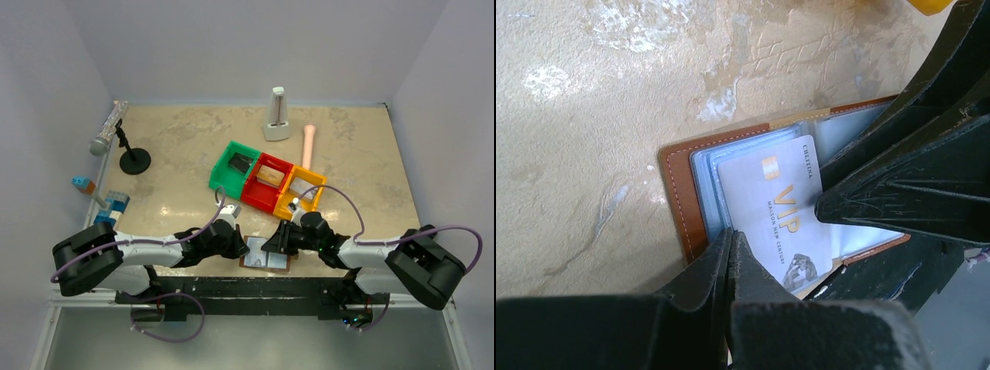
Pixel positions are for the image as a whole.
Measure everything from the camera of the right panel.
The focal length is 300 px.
end effector lateral offset to the brown bifold card holder @ (677, 202): Left by 1 in
the white plastic card @ (766, 203) horizontal side vs hand: Right
